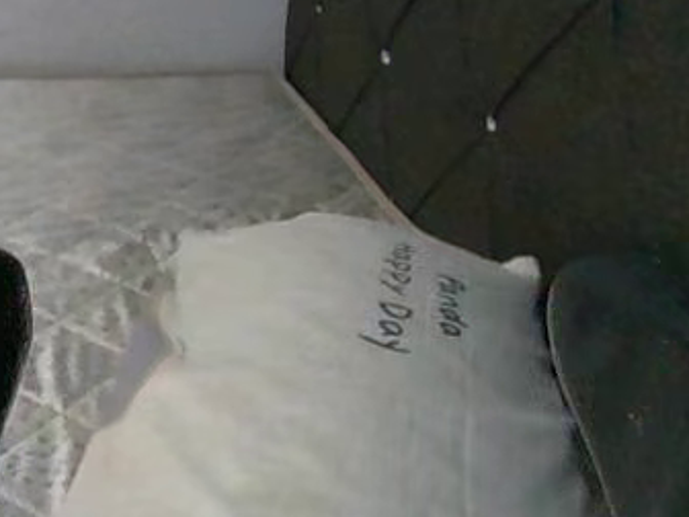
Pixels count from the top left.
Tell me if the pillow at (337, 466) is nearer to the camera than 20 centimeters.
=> no
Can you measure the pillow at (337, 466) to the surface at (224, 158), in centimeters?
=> Looks like 75.1 centimeters.
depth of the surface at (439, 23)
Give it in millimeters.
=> Roughly 926 millimeters.
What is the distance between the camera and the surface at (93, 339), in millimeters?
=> Approximately 751 millimeters.
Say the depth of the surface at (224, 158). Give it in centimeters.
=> 112.6 centimeters from the camera.
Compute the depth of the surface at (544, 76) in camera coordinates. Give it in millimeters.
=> Around 763 millimeters.
